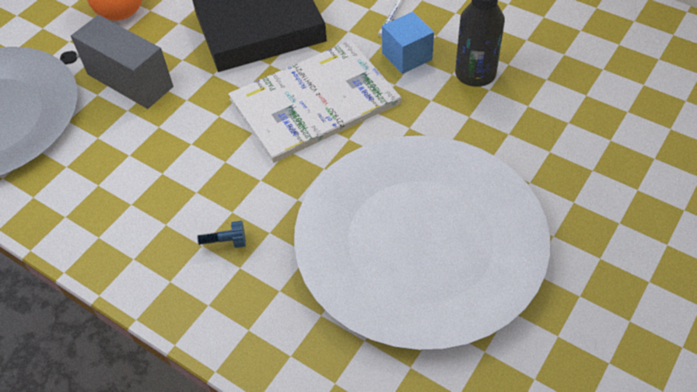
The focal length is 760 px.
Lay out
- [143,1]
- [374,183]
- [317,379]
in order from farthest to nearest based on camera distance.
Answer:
[143,1] → [374,183] → [317,379]

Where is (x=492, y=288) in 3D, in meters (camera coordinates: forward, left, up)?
(0.774, -0.146, -0.094)

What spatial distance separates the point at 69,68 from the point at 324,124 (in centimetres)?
36.3

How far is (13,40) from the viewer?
1044 mm

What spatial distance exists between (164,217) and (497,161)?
0.380 meters

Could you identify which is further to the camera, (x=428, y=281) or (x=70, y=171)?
(x=70, y=171)

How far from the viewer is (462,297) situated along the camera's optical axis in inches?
30.46

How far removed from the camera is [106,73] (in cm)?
95.6

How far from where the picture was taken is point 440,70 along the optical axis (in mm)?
974

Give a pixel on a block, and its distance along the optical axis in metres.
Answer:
(408, 42), 0.939 metres

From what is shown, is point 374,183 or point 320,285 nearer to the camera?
point 320,285

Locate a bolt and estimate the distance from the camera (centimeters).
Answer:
(225,236), 81.4 centimeters

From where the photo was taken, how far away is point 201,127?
934 millimetres

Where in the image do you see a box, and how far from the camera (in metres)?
(123, 61), 0.911 metres

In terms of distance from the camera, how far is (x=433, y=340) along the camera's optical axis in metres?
0.736

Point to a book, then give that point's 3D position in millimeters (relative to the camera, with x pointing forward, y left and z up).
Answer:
(313, 100), at (937, 43, 117)

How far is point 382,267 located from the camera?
0.800 meters

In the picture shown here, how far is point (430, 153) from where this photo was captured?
0.877 m

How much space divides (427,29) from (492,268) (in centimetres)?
33.0

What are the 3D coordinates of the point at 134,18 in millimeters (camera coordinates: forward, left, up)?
(1061, 297, 247)

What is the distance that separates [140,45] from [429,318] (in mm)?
483
